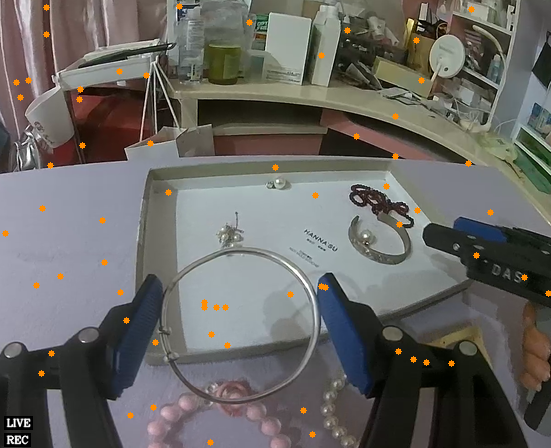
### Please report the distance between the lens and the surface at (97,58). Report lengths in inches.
19.3 in

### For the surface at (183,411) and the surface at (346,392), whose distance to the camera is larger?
the surface at (346,392)

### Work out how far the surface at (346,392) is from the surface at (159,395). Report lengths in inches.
4.8 in

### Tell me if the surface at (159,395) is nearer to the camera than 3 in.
no

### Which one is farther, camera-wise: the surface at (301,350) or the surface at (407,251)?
the surface at (407,251)

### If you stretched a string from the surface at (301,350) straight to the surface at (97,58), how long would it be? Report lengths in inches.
28.5 in

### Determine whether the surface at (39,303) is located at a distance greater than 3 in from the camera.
yes

